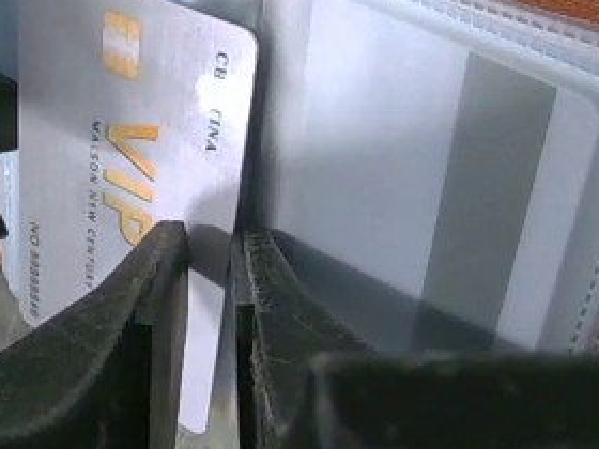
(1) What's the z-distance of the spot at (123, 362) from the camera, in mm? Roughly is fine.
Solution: 87 millimeters.
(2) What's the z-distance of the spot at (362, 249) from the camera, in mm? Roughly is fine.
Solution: 132 millimeters.
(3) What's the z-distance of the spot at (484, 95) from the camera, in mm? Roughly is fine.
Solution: 110 millimeters.
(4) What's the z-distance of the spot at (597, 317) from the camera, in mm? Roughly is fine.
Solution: 112 millimeters.
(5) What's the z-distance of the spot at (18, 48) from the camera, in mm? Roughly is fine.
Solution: 159 millimeters.
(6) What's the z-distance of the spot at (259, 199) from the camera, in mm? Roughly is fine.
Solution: 144 millimeters.
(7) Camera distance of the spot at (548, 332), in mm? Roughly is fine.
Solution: 117 millimeters.
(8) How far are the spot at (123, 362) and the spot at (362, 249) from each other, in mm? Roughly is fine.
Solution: 54 millimeters.
